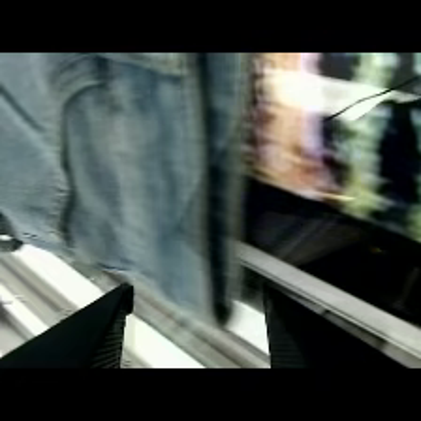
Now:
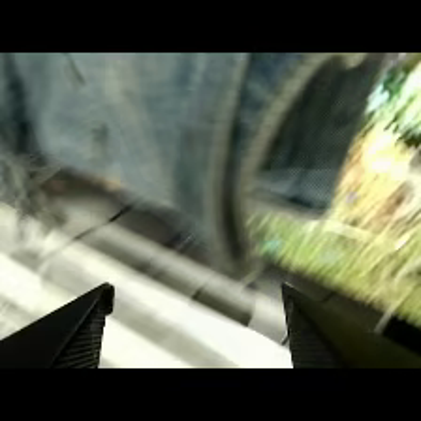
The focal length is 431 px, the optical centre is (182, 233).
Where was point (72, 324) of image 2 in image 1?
on the gripper
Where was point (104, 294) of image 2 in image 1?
on the gripper
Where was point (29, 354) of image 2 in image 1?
on the gripper
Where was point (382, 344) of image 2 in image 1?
on the gripper
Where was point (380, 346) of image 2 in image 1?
on the gripper
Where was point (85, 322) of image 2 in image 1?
on the gripper
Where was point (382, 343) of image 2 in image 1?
on the gripper
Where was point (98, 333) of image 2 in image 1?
on the gripper
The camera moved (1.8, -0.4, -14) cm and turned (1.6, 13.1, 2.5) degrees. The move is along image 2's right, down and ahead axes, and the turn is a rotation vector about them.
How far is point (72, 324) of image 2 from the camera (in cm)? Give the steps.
Same point in image 1: it moves with the camera, so can't triangulate
Depth by eye ≈ 13.0 cm
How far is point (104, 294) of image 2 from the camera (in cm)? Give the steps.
Same point in image 1: it moves with the camera, so can't triangulate
Depth by eye ≈ 15.7 cm
